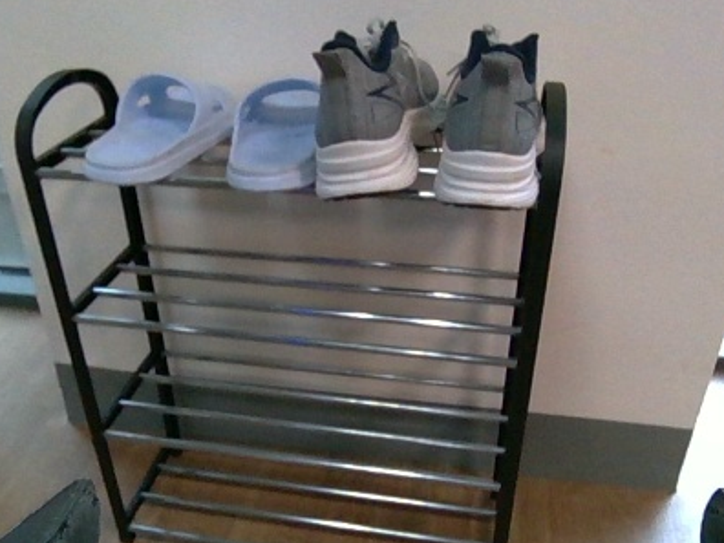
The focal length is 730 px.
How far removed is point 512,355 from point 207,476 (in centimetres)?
50.1

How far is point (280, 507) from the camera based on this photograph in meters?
1.002

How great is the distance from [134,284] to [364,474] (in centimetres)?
42.9

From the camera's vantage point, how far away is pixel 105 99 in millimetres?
780

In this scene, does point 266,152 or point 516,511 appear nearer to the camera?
point 266,152

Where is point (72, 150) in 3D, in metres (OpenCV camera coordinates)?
(-0.293, -0.121, 0.740)

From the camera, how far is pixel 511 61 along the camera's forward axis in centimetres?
55.2

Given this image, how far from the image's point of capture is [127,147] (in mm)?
677

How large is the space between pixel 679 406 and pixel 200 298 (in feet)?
2.169

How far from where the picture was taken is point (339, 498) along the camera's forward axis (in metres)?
1.010

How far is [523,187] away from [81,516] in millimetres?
536

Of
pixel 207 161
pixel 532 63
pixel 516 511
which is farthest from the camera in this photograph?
pixel 516 511

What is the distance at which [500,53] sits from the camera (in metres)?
0.555

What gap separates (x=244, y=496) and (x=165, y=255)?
35.9 cm

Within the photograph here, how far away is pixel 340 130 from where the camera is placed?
22.96 inches

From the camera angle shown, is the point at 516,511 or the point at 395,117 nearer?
the point at 395,117

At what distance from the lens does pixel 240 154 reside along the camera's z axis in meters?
0.658

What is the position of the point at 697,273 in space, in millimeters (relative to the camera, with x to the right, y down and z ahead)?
(391, 3, 861)

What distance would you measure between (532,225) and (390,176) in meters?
0.131

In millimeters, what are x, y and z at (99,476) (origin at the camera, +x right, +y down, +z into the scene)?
(-412, 321, 1105)

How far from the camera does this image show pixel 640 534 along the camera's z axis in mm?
963

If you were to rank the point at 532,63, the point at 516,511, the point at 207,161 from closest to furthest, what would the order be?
the point at 532,63 < the point at 207,161 < the point at 516,511

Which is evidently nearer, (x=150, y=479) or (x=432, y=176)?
(x=432, y=176)
